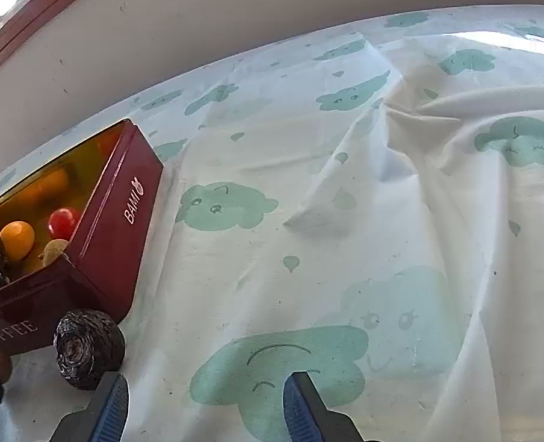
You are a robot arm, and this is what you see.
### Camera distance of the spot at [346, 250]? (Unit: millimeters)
161 millimeters

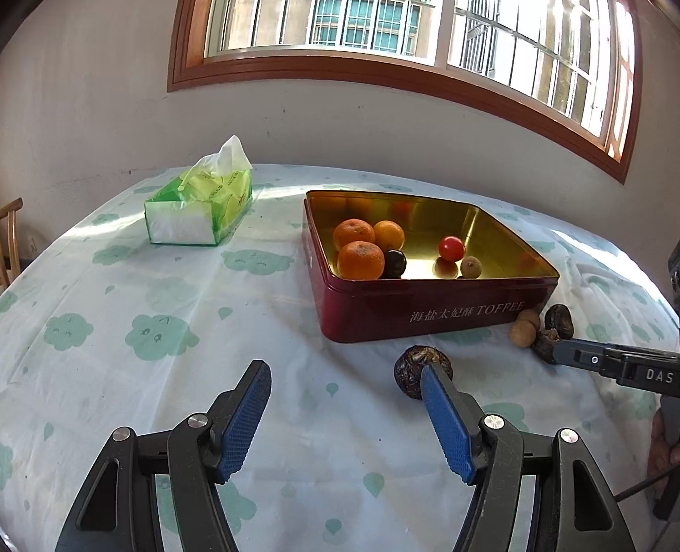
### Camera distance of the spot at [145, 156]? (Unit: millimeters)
685 millimeters

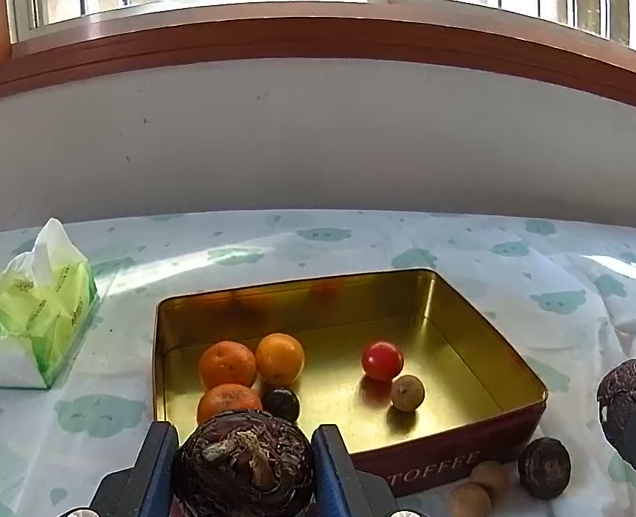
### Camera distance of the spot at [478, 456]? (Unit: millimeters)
241 millimeters

